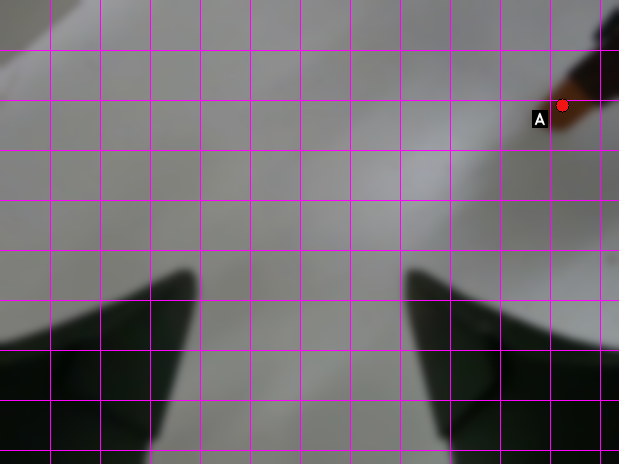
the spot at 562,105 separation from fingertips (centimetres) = 24.1
